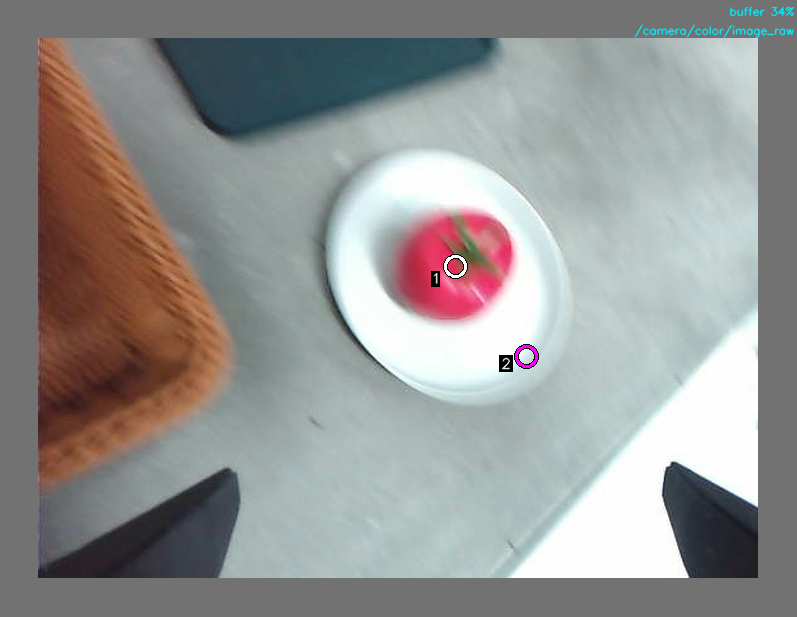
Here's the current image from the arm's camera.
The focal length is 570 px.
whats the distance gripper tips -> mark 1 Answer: My estimate: 248 millimeters.
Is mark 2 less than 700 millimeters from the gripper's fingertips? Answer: yes
